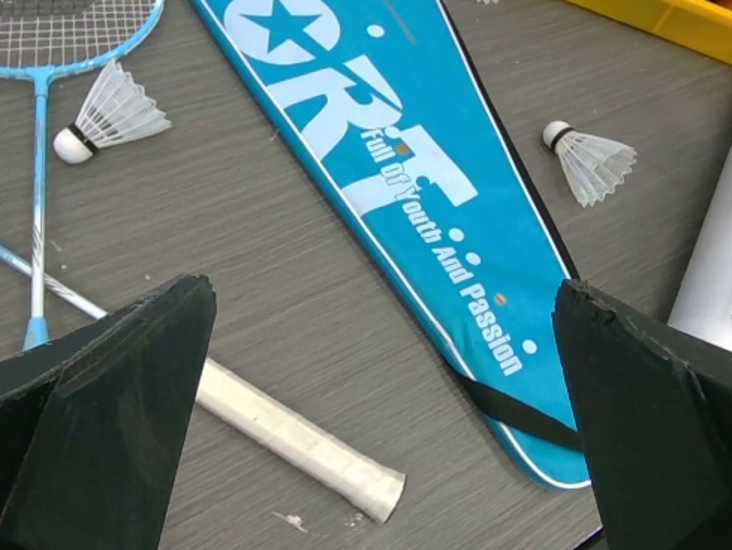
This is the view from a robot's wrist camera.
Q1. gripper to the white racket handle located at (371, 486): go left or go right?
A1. Going by the photo, left.

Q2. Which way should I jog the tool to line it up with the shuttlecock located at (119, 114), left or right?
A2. Left, judging by the image.

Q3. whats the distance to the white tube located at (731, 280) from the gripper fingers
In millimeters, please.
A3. I estimate 381 mm.

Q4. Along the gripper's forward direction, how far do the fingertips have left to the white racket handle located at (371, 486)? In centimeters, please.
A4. 1.8 cm along the approach axis.

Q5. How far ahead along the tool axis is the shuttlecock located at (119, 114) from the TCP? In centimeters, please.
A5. 24.7 cm along the approach axis.

